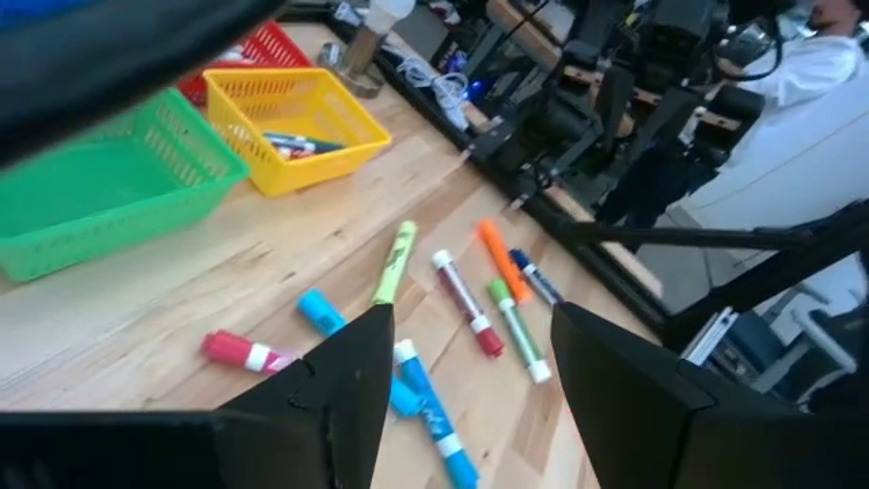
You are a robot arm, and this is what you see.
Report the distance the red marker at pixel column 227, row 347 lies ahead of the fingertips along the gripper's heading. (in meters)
0.141 m

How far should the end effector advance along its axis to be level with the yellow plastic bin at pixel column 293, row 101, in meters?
0.395 m

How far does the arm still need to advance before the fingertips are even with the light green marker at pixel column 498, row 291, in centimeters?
34.4 cm

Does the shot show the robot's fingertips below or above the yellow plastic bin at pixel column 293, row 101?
below

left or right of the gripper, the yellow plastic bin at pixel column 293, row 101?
left

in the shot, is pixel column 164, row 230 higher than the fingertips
yes

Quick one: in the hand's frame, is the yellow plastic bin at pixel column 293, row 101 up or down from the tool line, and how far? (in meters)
up by 0.044 m

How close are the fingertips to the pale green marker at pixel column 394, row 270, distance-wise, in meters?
0.298 m

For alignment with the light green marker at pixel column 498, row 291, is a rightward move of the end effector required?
yes

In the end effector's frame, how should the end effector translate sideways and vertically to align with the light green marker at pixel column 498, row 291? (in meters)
right by 0.056 m, then down by 0.155 m

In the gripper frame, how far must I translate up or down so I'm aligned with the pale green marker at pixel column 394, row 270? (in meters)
down by 0.101 m

